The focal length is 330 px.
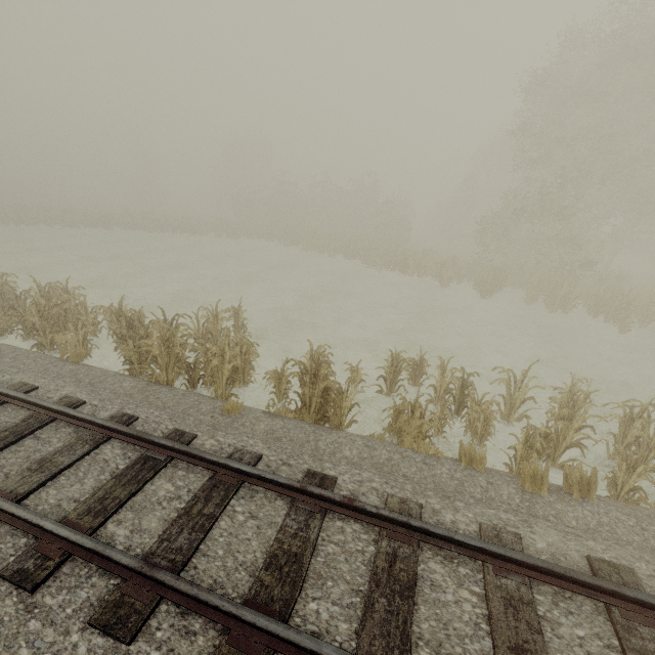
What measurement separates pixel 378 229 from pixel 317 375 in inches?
1126

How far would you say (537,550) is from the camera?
4070mm

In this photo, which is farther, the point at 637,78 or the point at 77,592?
the point at 637,78

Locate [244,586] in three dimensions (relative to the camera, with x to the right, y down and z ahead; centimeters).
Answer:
(-88, 274, 346)

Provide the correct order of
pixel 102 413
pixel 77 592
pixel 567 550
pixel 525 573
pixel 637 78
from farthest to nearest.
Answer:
pixel 637 78 > pixel 102 413 > pixel 567 550 > pixel 525 573 > pixel 77 592

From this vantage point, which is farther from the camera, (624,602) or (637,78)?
(637,78)

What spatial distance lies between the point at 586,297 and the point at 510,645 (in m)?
19.3

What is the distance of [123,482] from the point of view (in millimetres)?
4492

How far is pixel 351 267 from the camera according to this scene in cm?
2550

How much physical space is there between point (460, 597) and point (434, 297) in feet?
54.4

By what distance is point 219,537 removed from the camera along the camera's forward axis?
393 centimetres

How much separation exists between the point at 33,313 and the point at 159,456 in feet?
24.0

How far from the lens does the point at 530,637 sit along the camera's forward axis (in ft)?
10.4

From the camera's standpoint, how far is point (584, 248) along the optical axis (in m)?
17.1

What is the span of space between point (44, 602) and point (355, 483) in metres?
3.59

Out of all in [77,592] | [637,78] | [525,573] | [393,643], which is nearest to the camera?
[393,643]

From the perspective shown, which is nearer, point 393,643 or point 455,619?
point 393,643

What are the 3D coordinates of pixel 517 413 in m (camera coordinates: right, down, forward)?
(5.03, 2.29, 8.67)

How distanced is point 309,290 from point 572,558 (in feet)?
53.4

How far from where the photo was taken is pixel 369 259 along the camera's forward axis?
23969mm

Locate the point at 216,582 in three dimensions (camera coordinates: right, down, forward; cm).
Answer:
(-118, 271, 348)

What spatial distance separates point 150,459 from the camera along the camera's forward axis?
4910 millimetres
